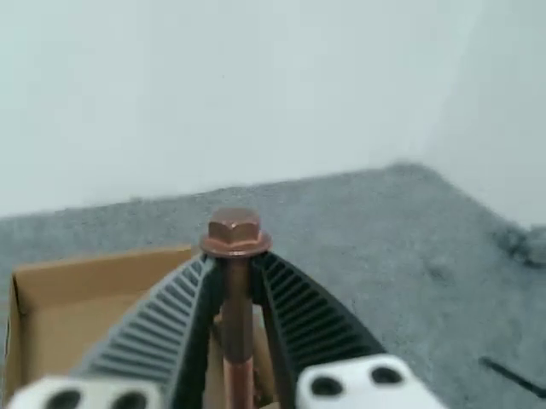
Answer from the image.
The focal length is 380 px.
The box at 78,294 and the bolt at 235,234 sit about 231mm from each other.
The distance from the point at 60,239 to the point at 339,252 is 280mm.
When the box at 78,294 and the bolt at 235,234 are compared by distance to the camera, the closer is the bolt.
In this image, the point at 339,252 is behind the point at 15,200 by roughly 71mm.
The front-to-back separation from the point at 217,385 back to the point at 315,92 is 220mm.
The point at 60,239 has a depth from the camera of 353mm.
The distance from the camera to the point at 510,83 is 546mm.
